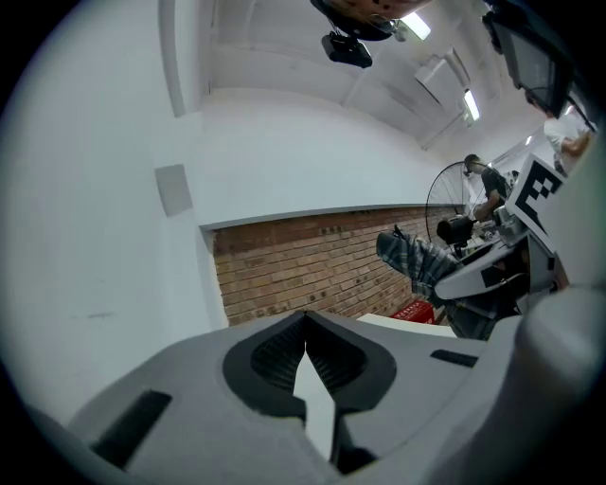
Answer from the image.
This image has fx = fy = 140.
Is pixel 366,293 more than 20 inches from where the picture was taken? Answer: Yes
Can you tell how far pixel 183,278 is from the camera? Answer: Roughly 49.8 centimetres.
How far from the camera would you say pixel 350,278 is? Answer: The depth is 98.4 centimetres.
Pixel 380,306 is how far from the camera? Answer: Its depth is about 99.2 centimetres.
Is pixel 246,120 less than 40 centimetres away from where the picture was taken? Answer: No
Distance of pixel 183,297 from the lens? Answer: I'd say 47.6 centimetres.
